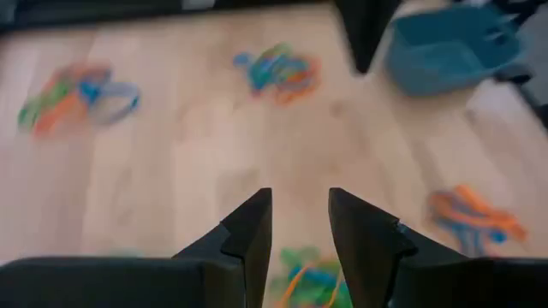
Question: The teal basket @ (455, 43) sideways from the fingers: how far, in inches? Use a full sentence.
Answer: Relative to the jaws, the side-to-side position of the teal basket is 10.2 in right.

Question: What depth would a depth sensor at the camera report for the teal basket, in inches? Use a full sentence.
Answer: The teal basket lies at roughly 16.3 in from the camera.

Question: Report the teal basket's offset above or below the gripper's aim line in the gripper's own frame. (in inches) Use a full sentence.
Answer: Measured in the wrist cam image, the teal basket's vertical distance from the end effector's aim line is 3.0 in up.

